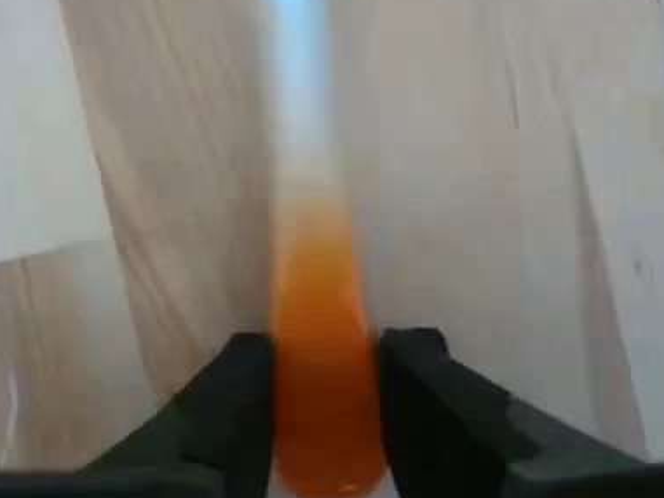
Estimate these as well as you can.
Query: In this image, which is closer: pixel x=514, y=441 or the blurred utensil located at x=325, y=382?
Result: Pixel x=514, y=441.
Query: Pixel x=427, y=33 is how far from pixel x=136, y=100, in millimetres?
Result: 48 millimetres.
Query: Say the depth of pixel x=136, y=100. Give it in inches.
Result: 3.5 inches.
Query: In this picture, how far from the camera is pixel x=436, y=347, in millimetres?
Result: 94 millimetres.
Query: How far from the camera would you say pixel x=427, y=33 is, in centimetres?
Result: 9.2 centimetres.
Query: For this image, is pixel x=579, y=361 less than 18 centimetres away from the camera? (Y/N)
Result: Y.
